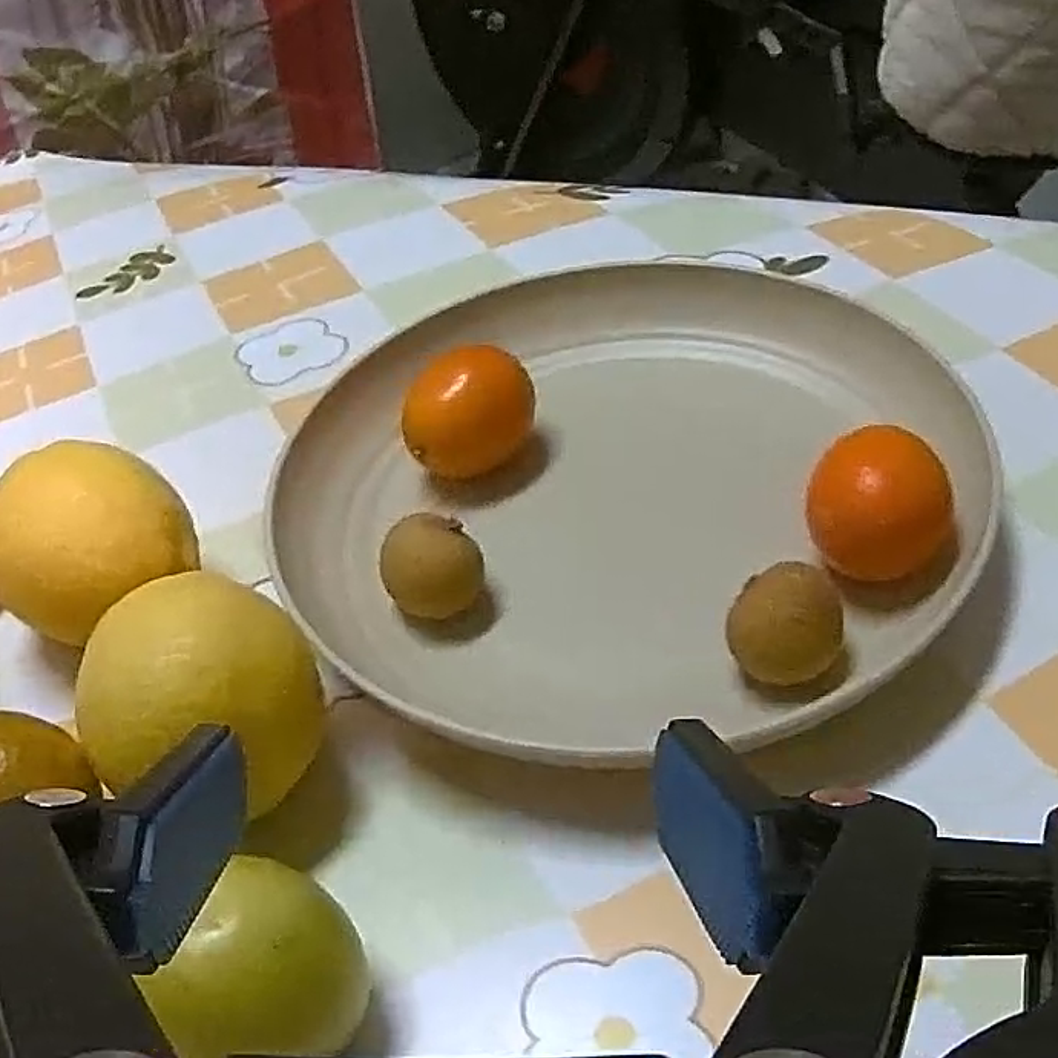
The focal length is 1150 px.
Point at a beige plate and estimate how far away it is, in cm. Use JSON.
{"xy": [692, 391], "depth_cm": 34.8}
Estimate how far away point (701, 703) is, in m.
0.26
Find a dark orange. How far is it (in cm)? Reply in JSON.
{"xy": [879, 494], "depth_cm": 26.1}
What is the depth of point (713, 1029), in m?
0.20
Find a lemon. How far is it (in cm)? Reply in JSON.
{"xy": [78, 522], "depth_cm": 28.5}
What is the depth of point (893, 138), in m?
0.99
